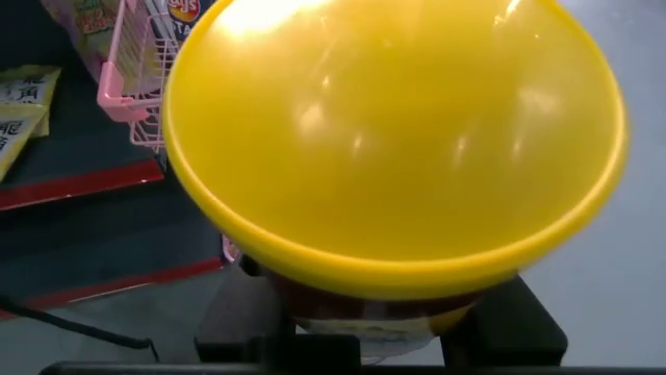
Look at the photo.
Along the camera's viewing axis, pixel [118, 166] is 611 mm out.
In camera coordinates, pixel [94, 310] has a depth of 963 mm.
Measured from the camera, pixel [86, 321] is 948 mm away.
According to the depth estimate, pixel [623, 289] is 1051 mm from the camera.
